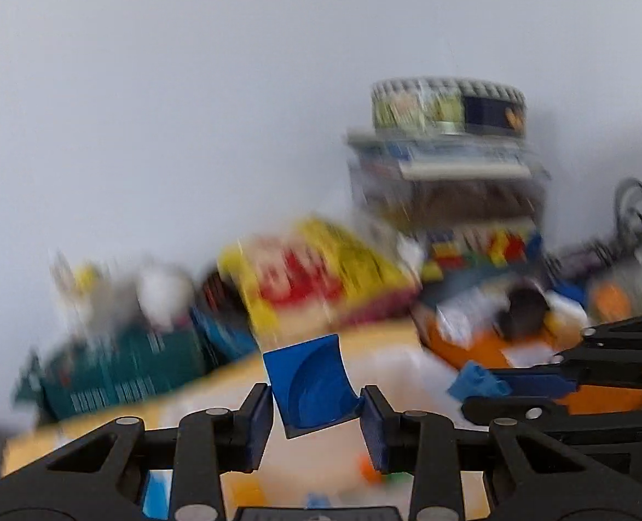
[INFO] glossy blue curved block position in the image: (313, 387)
